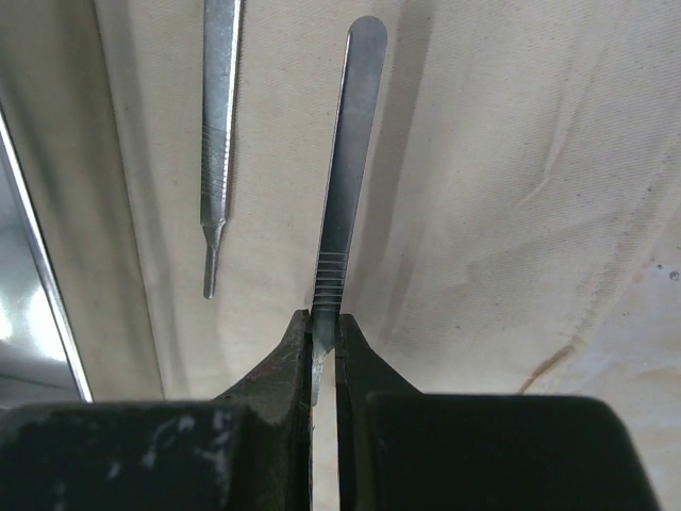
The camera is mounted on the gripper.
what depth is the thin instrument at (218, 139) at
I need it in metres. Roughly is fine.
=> 0.13 m.
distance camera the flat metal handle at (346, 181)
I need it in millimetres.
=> 109 mm.
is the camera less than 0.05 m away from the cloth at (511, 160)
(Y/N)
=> N.
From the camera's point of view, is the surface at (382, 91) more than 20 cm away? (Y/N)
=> N.
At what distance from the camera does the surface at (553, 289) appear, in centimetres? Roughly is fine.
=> 13 cm.
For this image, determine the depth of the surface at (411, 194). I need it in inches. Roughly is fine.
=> 5 in.
